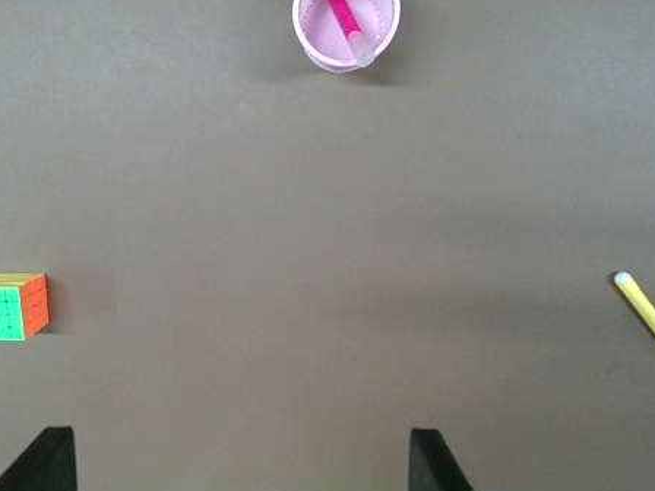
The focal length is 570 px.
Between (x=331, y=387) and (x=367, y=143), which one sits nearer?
(x=367, y=143)

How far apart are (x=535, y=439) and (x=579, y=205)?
0.273 meters

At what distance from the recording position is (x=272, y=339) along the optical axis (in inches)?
25.20

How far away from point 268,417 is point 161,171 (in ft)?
1.012

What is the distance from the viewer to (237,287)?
62.6 cm

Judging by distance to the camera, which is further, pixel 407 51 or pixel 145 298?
pixel 145 298

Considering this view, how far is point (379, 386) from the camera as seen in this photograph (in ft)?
2.149

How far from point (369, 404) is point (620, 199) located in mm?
348

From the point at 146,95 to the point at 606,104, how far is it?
469 millimetres

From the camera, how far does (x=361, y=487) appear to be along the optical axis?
684 mm

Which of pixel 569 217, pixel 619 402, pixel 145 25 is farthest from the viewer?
pixel 619 402

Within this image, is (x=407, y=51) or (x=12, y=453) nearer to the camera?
(x=407, y=51)

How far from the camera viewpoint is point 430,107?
590 mm

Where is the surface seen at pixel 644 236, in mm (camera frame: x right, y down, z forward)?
(332, -10, 624)

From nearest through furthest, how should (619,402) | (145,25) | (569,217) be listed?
1. (145,25)
2. (569,217)
3. (619,402)

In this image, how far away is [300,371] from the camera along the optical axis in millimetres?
649

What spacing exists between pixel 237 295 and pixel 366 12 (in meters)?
0.325

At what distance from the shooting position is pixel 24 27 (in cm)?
56.2

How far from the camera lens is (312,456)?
0.673 m

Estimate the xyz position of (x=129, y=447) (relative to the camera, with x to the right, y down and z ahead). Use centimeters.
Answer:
(-24.1, 24.7, 66.7)

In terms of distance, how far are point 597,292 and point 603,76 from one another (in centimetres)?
22.6

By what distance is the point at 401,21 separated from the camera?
57.1cm

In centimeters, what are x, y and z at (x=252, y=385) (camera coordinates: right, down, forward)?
(-8.8, 16.2, 65.2)
